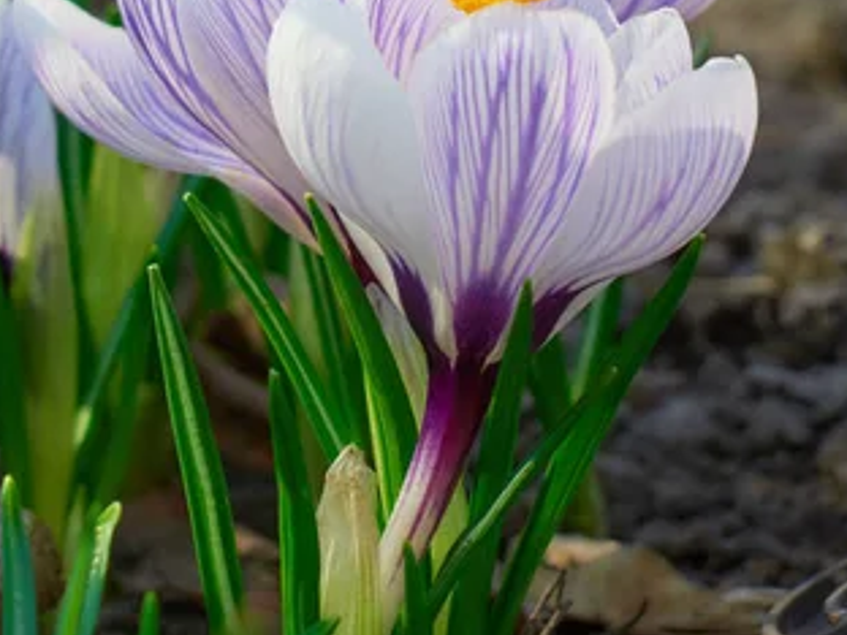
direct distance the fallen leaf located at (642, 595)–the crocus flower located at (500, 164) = 0.123 metres
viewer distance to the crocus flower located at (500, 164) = 0.359 metres
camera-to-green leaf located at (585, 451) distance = 0.387 metres
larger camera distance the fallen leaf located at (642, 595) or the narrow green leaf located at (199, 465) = The fallen leaf
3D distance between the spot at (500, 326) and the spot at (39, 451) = 0.098 metres
